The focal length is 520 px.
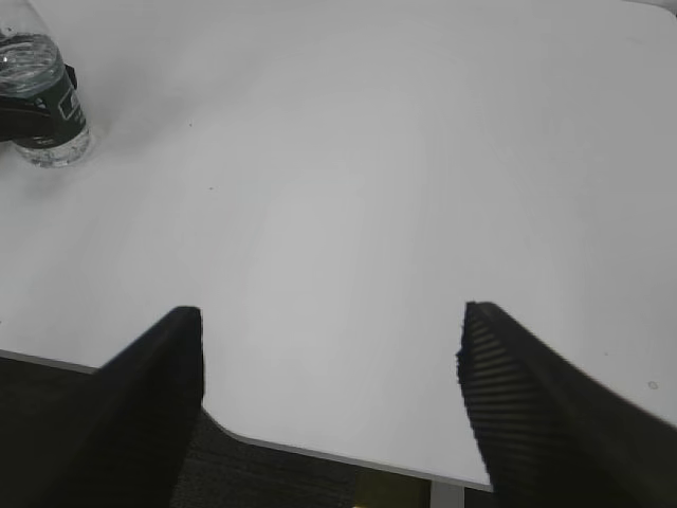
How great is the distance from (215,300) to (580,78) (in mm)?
446

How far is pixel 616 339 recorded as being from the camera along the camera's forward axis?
0.384 m

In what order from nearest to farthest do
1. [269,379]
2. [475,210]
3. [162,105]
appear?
1. [269,379]
2. [475,210]
3. [162,105]

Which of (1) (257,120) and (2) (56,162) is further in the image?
(1) (257,120)

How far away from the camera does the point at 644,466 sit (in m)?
0.062

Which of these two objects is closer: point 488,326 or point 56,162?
point 488,326

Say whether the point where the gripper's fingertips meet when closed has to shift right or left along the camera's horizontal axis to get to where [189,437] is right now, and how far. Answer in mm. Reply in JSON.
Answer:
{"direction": "left", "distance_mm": 30}

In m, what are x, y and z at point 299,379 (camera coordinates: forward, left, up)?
(0.352, 0.028, -0.099)

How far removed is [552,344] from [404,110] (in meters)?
0.261

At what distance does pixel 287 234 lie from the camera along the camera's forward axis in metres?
0.421

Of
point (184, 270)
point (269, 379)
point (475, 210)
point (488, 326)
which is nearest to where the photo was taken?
point (488, 326)

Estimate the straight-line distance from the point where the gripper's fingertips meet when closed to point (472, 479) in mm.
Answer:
252

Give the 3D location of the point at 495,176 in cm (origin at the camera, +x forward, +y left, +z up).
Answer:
(47.1, -14.0, 5.2)

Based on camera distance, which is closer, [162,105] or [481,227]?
[481,227]

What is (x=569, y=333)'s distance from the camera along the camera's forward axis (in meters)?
0.384

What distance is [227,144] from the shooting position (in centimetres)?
47.6

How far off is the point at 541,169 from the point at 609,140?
0.088 meters

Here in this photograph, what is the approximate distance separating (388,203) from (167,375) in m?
0.362

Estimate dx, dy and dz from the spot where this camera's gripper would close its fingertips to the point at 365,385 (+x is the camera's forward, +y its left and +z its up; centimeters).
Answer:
(23.2, -1.8, -7.7)

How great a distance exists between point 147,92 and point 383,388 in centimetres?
36.2

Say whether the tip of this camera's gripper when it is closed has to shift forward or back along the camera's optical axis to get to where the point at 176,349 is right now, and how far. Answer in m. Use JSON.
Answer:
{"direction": "back", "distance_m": 0.022}

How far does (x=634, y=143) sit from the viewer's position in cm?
50.6

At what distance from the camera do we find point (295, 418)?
33.8 cm

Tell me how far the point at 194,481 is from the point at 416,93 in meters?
0.901

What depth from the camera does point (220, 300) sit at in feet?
1.258

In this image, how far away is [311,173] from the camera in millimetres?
461

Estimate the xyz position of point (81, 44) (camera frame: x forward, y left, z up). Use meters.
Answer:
(0.546, 0.270, 0.197)
